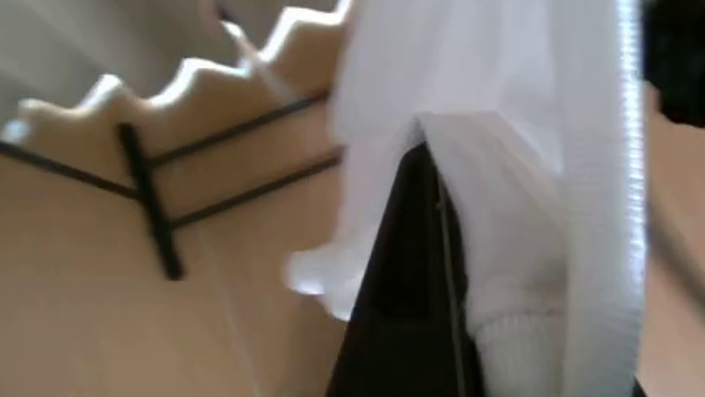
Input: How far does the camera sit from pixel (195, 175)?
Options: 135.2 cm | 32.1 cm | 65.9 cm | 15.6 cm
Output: 135.2 cm
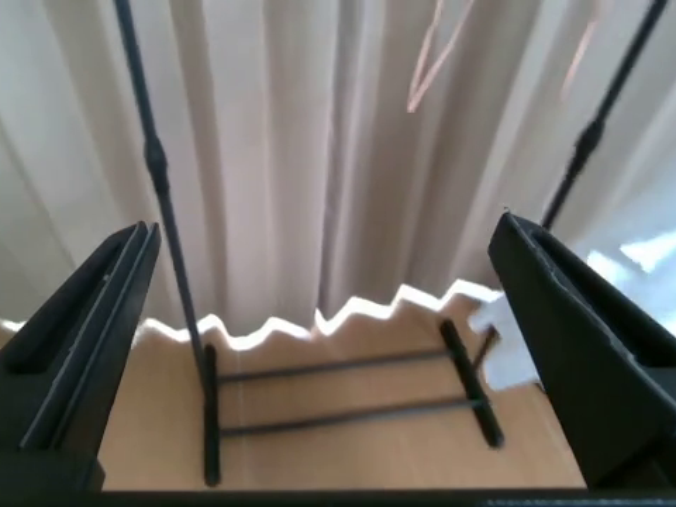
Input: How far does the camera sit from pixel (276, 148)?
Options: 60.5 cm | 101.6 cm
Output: 101.6 cm
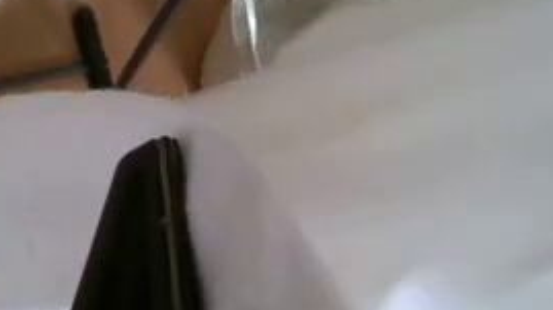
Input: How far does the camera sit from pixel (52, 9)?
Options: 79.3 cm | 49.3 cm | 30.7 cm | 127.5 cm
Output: 127.5 cm
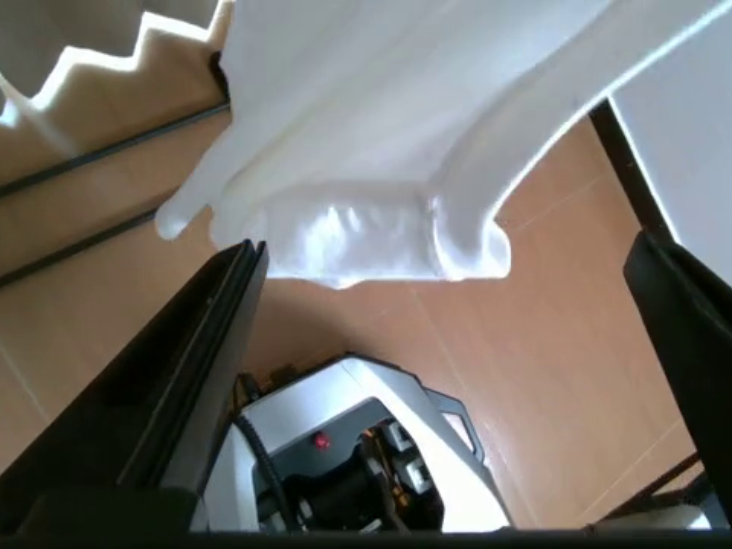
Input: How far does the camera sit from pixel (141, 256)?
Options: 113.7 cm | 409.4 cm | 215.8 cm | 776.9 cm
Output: 113.7 cm
